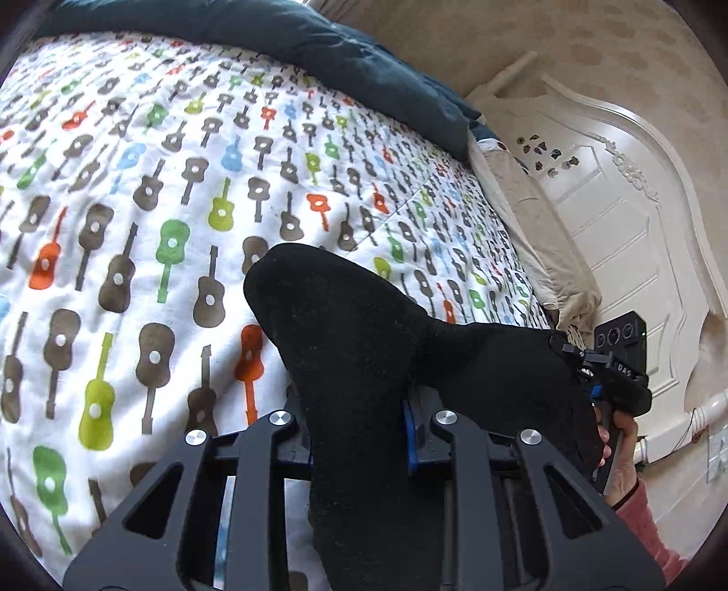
What is the depth value of pixel <479, 66> in mm? Digits only. Answer: 917
Estimate the camera's range to pixel <180, 373>. Give it in mm. Digits only. Answer: 92
How far back is pixel <265, 118> relative to pixel <322, 483>, as seen by the camera in mm? Digits only. Answer: 151
i need the depth for pixel <531, 194>
Give it in mm. Digits only. Answer: 516
Check which of pixel <326, 246> and pixel <366, 400> is farther from the camera. Answer: pixel <326, 246>
What distance is there between pixel <322, 483> and pixel <265, 118> in mm? Digits only. Answer: 284
Find the real distance, not the image one, between pixel <326, 246> and pixel <366, 400>. Give it in mm. Digits only. Answer: 122
